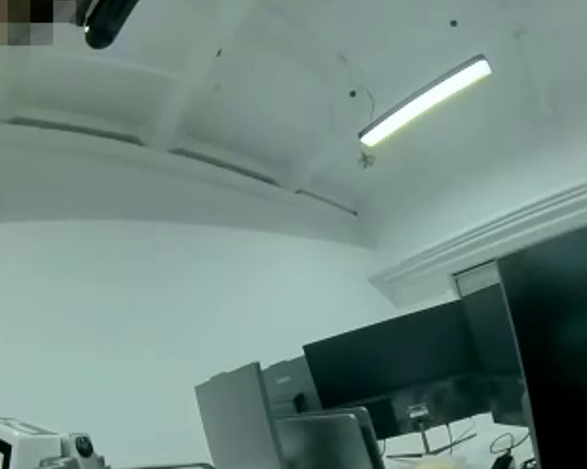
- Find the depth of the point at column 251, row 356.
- Roughly 2.11 m.
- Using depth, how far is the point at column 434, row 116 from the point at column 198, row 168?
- Looks like 2.38 m.
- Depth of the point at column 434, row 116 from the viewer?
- The camera is 2.90 m from the point at column 434, row 116.
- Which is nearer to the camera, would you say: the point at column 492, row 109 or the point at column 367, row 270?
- The point at column 492, row 109 is closer.
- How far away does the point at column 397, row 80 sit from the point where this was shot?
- Depth: 2.61 m.
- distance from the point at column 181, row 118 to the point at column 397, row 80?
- About 1.91 m apart.
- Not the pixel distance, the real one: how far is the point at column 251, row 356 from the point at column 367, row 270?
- I'd say 1.96 m.
